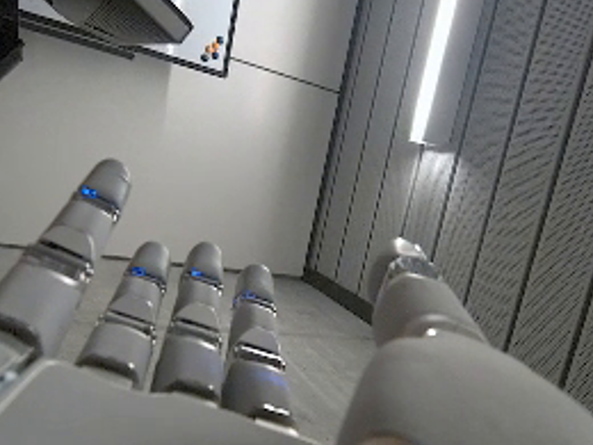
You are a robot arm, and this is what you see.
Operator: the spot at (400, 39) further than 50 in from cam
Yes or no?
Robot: yes
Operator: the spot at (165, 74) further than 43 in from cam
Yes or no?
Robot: yes
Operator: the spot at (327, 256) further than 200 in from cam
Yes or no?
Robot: no
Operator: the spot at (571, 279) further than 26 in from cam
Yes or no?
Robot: yes
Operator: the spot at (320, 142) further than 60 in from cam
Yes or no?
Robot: yes
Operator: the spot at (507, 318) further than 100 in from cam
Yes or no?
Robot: no
